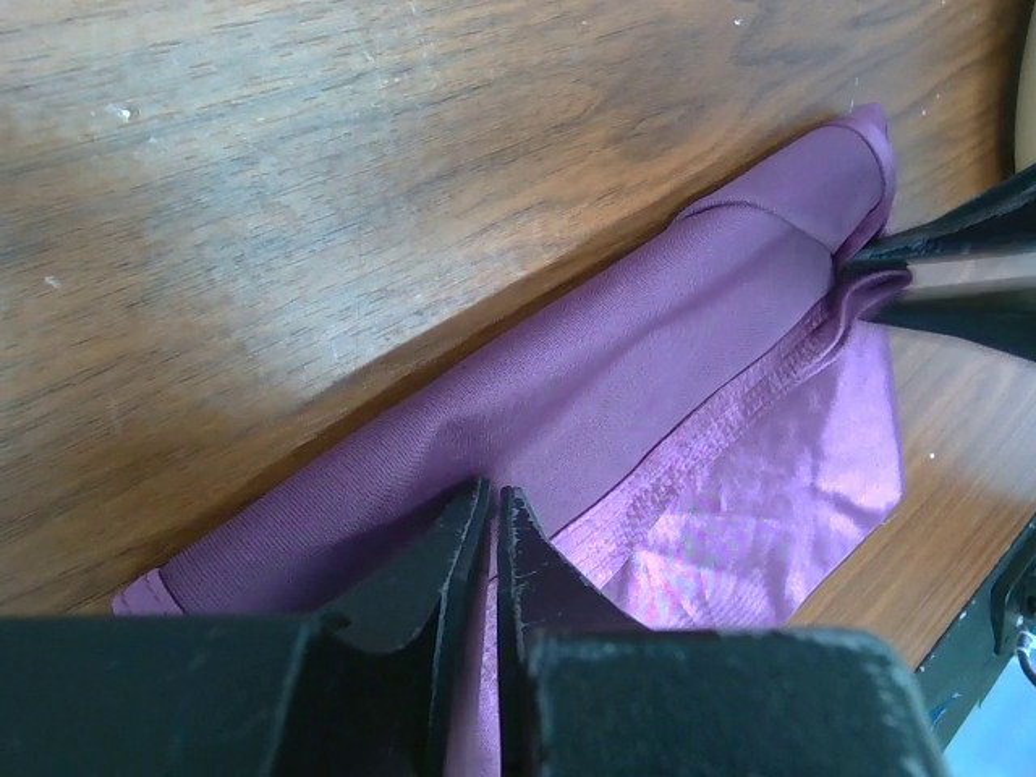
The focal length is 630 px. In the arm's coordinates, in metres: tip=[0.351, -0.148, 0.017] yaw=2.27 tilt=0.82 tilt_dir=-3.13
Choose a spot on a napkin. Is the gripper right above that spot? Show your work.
Napkin: pixel (648, 389)
Going straight down, the gripper lands at: (483, 491)
Offset right in the picture: about 0.054 m
Offset up in the picture: about 0.019 m
Picture right, in the arm's axes = (cos(yaw), sin(yaw)) = (cos(2.27), sin(2.27)) = (-0.644, 0.765)
Picture up, in the arm's axes = (-sin(yaw), cos(yaw)) = (-0.765, -0.644)
Move = offset right * picture right + offset up * picture up = 0.054 * (-0.644, 0.765) + 0.019 * (-0.765, -0.644) = (-0.049, 0.029) m
Target = tip + move = (0.351, -0.148) + (-0.049, 0.029) = (0.302, -0.119) m
Distance to move = sqrt((-0.049)^2 + 0.029^2) = 0.057 m
Lined up (within 0.02 m)? 0.057 >= 0.02, so no
